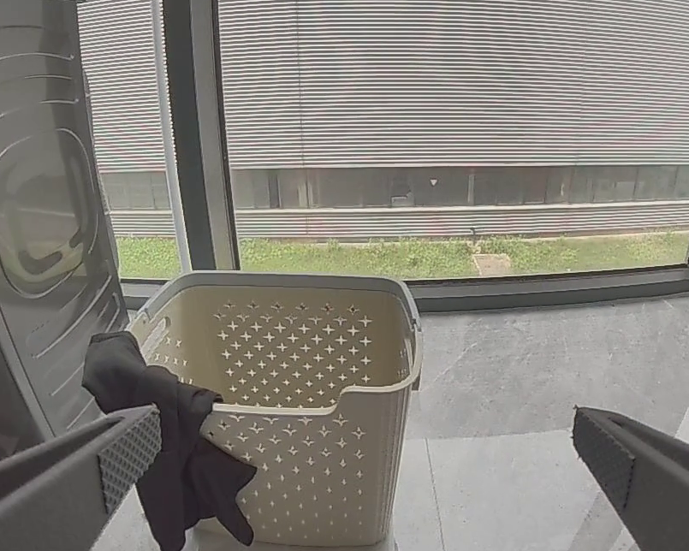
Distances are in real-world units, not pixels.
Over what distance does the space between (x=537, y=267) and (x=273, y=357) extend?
0.835 metres

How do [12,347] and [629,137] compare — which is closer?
[12,347]

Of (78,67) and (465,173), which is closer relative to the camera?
(78,67)

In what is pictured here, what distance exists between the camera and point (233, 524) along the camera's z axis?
577 millimetres

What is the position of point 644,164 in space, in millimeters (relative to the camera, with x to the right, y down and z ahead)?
(854, -284, 1081)

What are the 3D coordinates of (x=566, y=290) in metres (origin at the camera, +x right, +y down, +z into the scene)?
(0.632, 0.059, 1.205)

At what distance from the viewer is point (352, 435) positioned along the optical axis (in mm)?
520

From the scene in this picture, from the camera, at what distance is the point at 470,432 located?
856 millimetres

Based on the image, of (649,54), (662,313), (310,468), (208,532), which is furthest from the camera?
(662,313)

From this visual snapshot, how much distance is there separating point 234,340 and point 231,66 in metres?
0.631

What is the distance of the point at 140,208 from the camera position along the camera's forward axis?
1.147 meters

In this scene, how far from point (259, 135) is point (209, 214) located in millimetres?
228

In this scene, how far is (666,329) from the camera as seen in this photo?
3.497ft

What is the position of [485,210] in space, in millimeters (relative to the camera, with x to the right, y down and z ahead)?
(377, -168, 1147)

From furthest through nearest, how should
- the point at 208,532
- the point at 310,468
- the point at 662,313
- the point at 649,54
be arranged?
the point at 662,313 → the point at 649,54 → the point at 208,532 → the point at 310,468

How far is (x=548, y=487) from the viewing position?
0.724 metres

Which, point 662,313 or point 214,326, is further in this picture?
point 662,313

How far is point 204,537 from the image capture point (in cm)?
67.1

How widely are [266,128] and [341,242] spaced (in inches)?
14.25

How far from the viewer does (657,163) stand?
3.539 ft

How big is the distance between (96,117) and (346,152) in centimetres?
66.7

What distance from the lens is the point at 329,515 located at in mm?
610

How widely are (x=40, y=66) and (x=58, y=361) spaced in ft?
1.696
